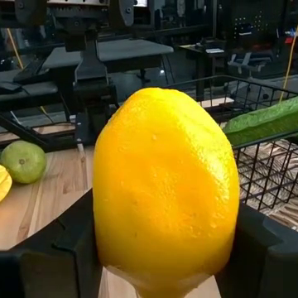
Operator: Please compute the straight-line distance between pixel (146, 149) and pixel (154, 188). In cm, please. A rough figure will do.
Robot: 1 centimeter
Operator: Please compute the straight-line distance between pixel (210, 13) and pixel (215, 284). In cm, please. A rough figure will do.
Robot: 364 centimeters
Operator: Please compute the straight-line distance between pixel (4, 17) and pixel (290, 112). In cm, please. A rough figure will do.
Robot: 35 centimeters
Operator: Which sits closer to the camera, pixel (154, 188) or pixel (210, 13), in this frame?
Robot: pixel (154, 188)
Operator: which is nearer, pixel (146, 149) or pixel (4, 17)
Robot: pixel (146, 149)
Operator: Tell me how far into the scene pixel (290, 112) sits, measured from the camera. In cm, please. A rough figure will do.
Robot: 34 centimeters
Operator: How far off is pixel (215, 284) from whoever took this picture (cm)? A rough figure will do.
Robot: 28 centimeters
